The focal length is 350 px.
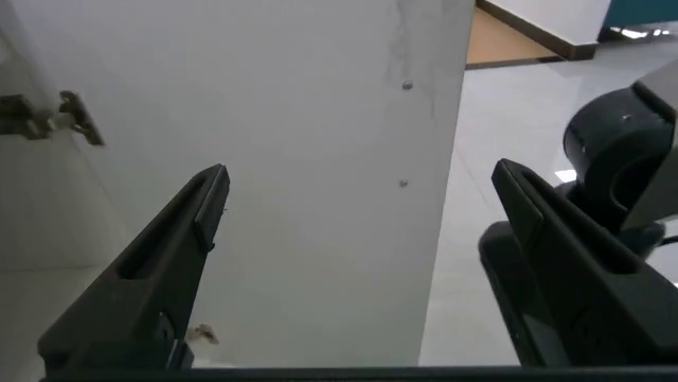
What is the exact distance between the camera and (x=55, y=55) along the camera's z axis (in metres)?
0.319

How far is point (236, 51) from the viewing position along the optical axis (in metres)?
0.324

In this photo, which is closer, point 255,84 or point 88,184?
point 255,84

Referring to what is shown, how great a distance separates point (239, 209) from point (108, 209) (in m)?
0.156

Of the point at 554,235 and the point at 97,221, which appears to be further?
the point at 97,221

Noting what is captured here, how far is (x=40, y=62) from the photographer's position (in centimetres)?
32.1

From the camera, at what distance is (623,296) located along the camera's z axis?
0.071 meters

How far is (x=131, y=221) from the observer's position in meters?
0.437

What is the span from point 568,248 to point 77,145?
448mm

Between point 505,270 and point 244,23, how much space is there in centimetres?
33.5

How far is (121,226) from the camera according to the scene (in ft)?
1.442

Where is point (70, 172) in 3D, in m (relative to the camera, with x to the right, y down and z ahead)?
(-0.298, -0.026, 0.381)

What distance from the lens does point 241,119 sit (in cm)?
37.0

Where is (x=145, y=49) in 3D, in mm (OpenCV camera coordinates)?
(-179, -136, 319)

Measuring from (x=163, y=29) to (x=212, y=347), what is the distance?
1.746ft

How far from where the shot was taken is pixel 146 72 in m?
0.332

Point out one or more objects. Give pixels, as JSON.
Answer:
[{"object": "white cabinet door", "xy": [317, 159]}]
